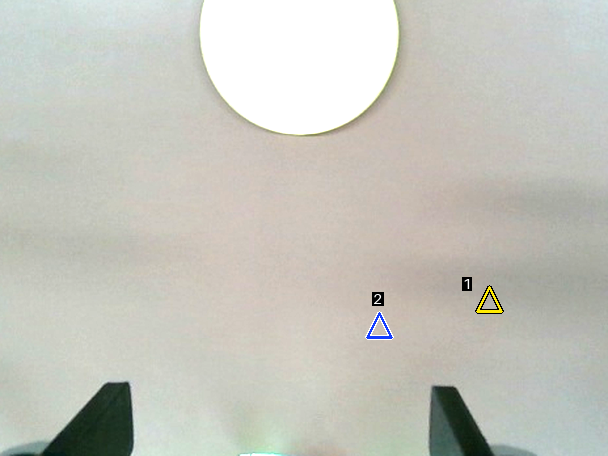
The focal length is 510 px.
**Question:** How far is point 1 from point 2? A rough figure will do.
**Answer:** around 127 mm

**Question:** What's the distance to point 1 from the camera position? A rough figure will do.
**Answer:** around 562 mm

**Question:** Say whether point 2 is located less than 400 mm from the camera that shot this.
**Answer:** no

